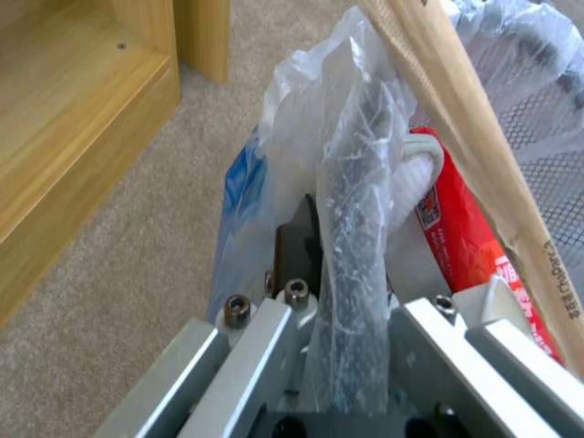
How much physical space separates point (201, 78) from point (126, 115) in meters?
0.208

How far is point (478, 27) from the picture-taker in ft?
0.455

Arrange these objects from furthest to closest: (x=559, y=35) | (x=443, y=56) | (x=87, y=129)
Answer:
1. (x=87, y=129)
2. (x=559, y=35)
3. (x=443, y=56)

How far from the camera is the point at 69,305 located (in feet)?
1.311

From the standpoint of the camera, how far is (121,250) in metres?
0.446

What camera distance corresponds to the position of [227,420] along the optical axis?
63mm

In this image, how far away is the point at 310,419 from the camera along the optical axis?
6.6cm

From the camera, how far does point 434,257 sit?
172mm

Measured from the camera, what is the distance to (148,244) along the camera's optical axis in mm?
459

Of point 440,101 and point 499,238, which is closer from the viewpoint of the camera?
point 440,101

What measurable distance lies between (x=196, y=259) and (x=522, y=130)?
419 millimetres

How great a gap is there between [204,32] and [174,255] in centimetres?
32.7

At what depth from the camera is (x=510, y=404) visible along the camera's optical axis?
62mm

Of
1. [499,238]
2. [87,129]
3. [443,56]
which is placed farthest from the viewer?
[87,129]

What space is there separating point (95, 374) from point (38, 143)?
0.788 feet

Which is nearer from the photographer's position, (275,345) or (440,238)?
(275,345)

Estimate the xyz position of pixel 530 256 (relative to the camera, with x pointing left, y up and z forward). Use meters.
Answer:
(-0.086, -0.010, 0.107)

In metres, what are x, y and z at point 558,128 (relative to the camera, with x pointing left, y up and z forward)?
(-0.148, 0.038, 0.163)

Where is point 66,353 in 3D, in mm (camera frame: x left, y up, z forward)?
(289, -129, 378)

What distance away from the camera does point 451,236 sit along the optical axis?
16.2cm

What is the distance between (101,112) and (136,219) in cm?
12.7

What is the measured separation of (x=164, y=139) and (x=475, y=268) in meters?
0.524
